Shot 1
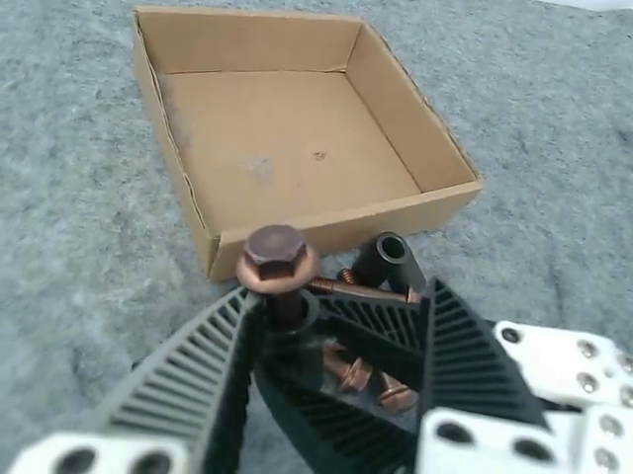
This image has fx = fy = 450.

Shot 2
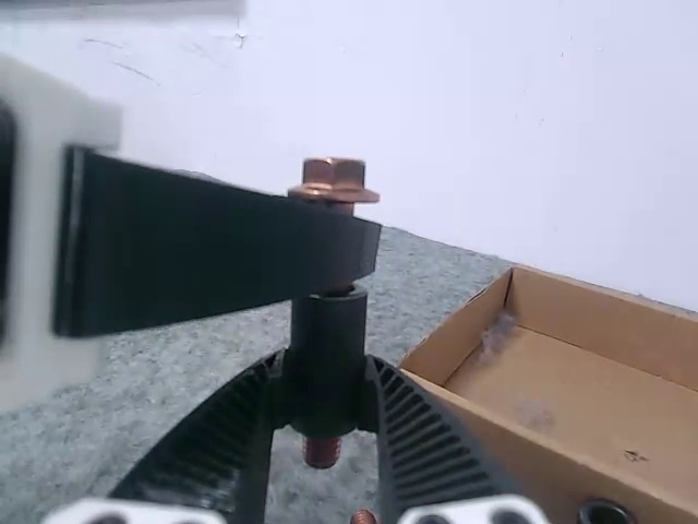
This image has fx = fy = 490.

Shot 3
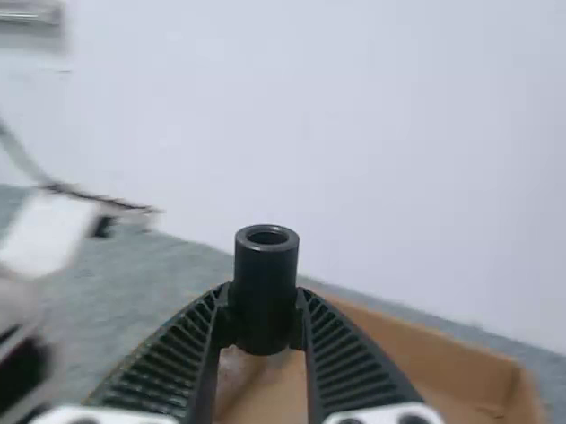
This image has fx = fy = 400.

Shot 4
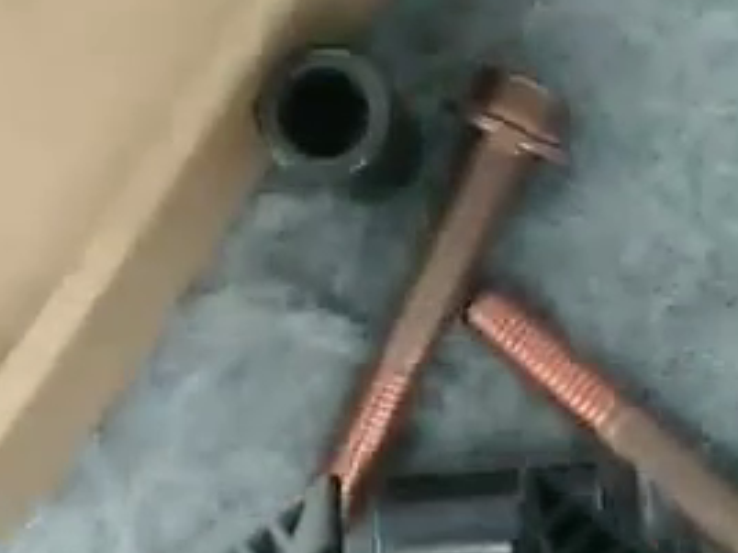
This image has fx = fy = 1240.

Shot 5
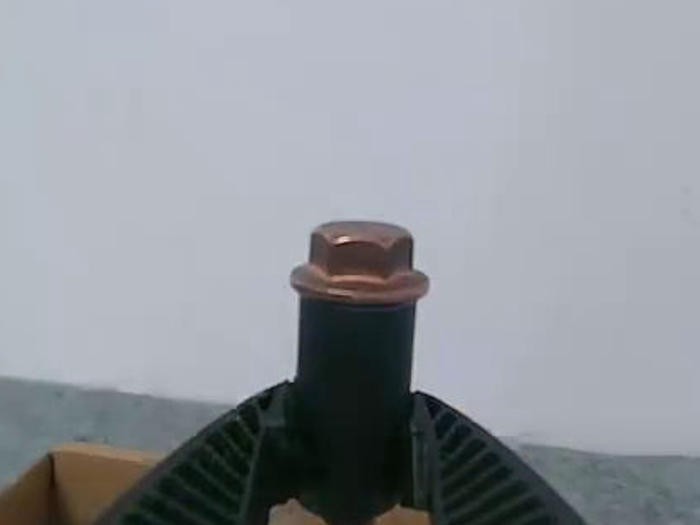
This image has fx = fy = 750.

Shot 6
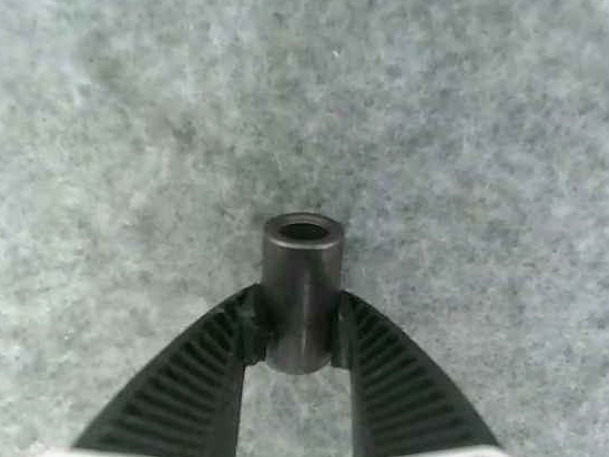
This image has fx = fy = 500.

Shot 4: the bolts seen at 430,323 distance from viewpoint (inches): 8
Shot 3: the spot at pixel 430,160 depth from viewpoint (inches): 15
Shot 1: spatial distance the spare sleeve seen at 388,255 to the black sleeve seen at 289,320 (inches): 5
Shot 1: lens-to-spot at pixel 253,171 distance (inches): 11
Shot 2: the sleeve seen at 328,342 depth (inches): 4
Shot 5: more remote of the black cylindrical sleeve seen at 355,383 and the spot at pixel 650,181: spot at pixel 650,181
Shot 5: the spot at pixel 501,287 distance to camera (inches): 15
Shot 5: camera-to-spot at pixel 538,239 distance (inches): 15
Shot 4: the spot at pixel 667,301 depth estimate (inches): 8
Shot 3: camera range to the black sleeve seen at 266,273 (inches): 4
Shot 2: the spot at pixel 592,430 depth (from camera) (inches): 10
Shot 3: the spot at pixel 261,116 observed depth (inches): 17
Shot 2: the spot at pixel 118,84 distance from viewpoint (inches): 28
